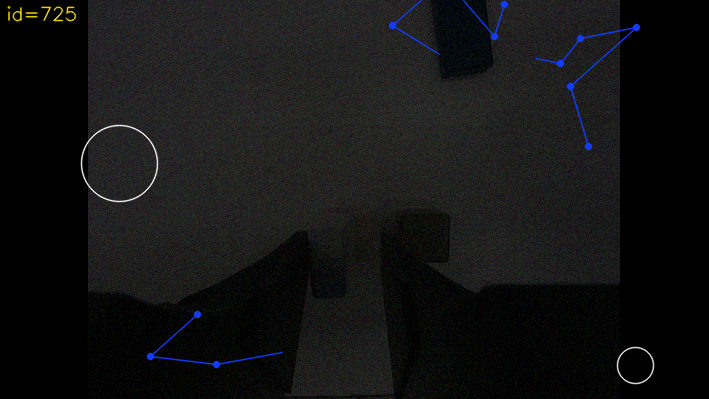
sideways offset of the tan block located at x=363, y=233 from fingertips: Right by 1.1 cm.
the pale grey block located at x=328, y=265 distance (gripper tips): 1.6 cm.
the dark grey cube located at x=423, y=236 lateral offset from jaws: Right by 4.6 cm.
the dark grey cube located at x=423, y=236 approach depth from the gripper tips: 3.1 cm.
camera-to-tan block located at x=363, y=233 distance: 19.5 cm.
